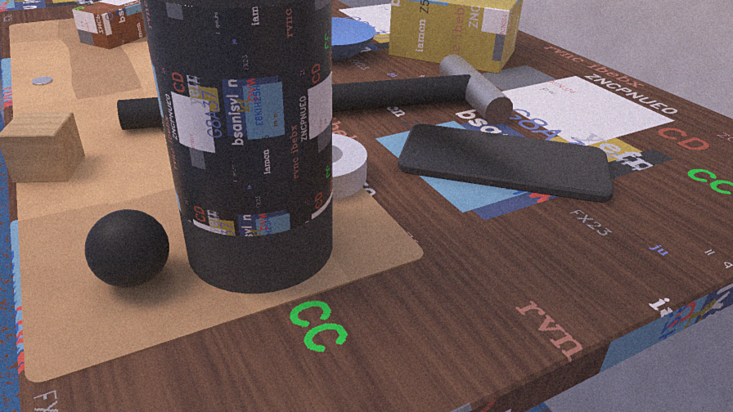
The depth of the point at (574, 177) is 42 centimetres.
Along the camera's viewing axis, the cube at (42, 147) is 39 centimetres out.
The additional distance from the camera to the point at (348, 155), beyond the ball at (127, 248), is 12 centimetres.
From where the picture was taken, the phone at (508, 162) is about 43 centimetres away.
Of the point at (267, 29) and the point at (443, 168), the more remote from the camera is the point at (443, 168).
The Euclidean distance from the point at (267, 29) to the phone at (508, 162) measures 25 centimetres.
